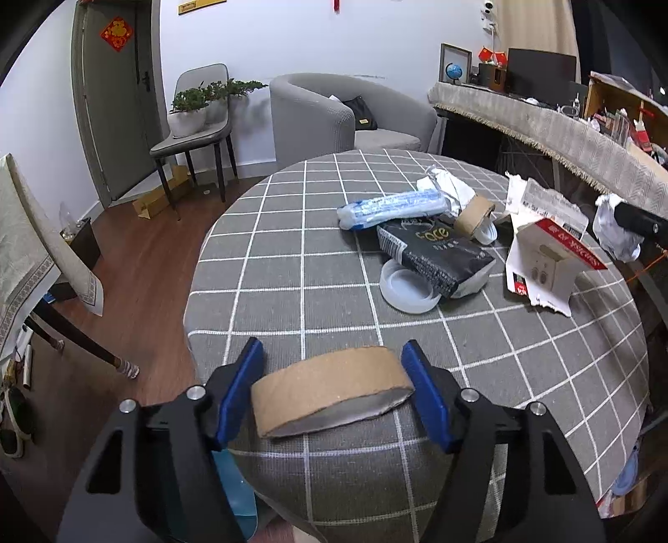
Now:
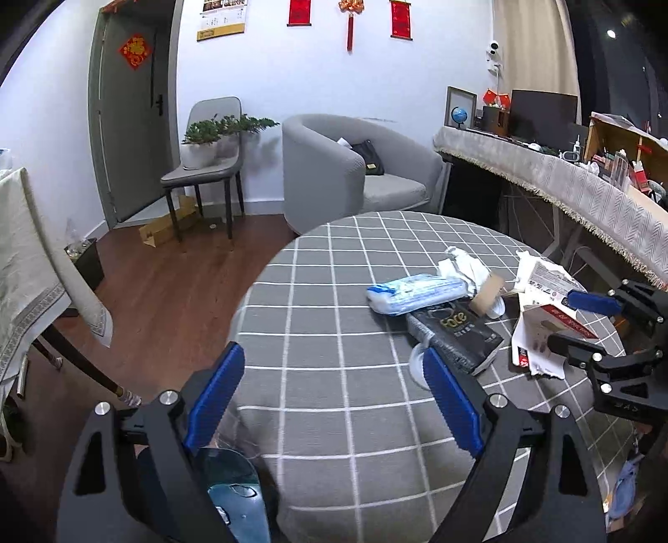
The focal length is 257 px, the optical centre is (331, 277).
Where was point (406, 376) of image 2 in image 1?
[377, 296]
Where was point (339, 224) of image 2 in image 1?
[317, 160]
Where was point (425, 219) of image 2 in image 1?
[411, 155]
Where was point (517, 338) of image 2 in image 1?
[512, 263]
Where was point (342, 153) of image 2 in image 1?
[330, 105]
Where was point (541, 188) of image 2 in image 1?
[539, 140]
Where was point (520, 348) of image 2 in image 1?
[516, 274]
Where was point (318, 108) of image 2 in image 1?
[307, 68]
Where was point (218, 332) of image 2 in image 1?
hidden
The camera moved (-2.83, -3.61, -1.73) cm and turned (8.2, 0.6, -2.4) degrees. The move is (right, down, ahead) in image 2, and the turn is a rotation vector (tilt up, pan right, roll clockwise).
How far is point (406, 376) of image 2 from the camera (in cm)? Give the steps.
Same point in image 1: (377, 296)
Lens distortion: too large to triangulate
Depth ≈ 16.8 cm
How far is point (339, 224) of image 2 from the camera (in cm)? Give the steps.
Same point in image 1: (317, 160)
Lens distortion: too large to triangulate
Depth ≈ 36.2 cm
